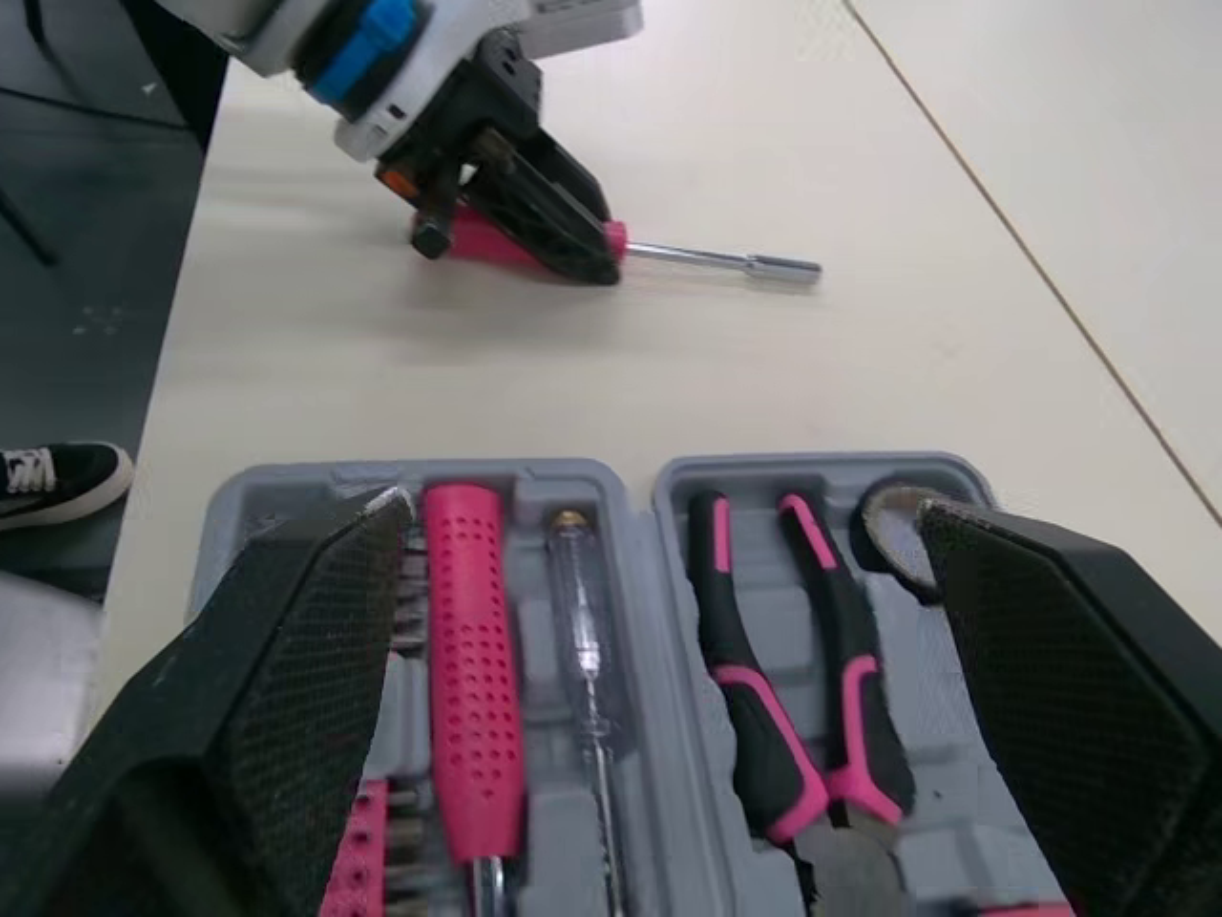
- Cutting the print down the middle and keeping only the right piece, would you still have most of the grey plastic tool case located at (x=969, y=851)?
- yes
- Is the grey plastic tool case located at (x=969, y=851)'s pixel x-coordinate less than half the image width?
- no
